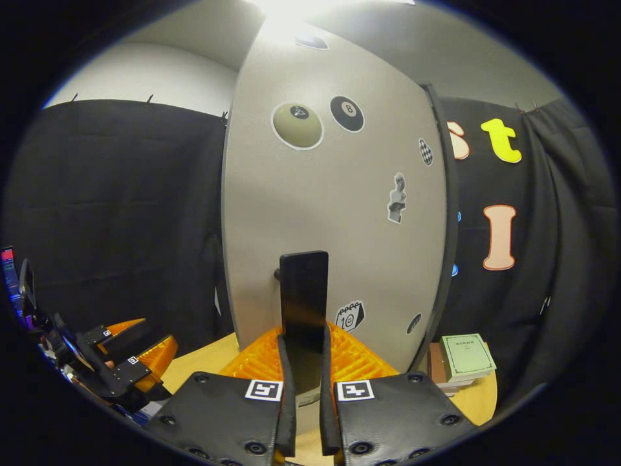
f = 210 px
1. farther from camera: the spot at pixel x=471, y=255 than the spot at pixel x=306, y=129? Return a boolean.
true
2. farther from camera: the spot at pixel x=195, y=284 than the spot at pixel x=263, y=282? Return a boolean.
true
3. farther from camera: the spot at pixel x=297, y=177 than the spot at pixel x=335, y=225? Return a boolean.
false
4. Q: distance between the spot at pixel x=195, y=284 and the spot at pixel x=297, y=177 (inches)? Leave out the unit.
30.1
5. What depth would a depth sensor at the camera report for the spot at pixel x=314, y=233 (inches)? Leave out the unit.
6.6
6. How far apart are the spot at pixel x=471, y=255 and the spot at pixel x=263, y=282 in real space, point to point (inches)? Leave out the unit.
34.8
